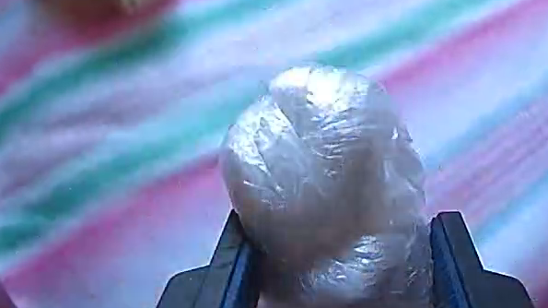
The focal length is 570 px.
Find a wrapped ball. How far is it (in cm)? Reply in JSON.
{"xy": [329, 216], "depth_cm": 10.5}
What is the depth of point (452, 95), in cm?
20.8
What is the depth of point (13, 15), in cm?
21.5
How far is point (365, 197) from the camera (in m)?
0.108
